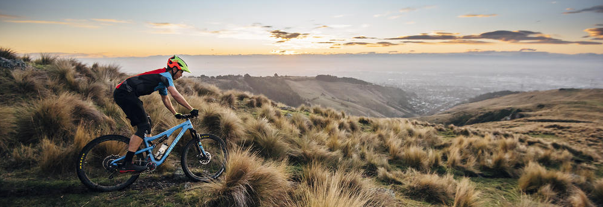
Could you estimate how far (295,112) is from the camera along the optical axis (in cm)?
1259

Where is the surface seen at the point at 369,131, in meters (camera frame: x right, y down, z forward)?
(3.82, 1.58, 12.83)

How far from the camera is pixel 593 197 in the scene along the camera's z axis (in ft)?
21.7

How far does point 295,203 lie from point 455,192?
176 inches

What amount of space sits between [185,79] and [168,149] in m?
12.6

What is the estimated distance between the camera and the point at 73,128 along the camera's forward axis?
5306 mm

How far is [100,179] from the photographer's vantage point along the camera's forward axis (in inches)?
161

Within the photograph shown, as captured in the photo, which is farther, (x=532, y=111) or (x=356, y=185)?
(x=532, y=111)

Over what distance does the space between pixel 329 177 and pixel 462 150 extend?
8694 mm

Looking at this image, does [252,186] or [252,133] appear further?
[252,133]

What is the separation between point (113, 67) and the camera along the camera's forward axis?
12.7 meters

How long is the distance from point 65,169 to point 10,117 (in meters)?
2.33

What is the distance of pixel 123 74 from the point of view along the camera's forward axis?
42.1 ft

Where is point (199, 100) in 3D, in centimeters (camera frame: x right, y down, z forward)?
(-445, -11, 992)

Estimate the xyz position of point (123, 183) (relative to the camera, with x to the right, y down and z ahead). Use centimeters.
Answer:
(-311, 141, 396)

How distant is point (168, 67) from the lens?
424 centimetres

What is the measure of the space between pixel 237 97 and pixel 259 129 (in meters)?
7.82

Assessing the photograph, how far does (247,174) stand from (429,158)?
730 centimetres

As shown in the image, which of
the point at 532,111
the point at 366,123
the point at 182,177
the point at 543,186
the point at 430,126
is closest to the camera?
the point at 182,177

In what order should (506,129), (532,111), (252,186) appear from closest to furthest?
(252,186) → (506,129) → (532,111)

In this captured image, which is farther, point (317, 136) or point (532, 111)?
point (532, 111)

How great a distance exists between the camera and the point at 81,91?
25.4 ft

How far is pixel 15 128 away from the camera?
4.83m
